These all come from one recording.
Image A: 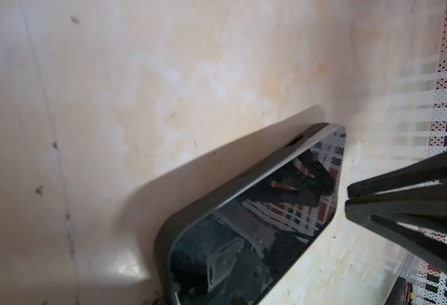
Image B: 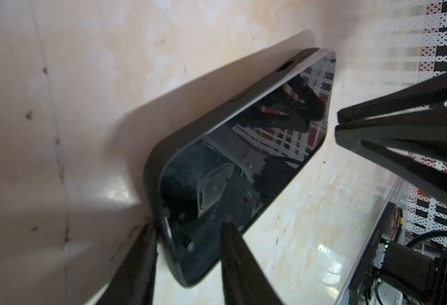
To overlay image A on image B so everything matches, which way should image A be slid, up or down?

up

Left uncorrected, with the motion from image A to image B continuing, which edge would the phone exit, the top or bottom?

top

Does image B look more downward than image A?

yes

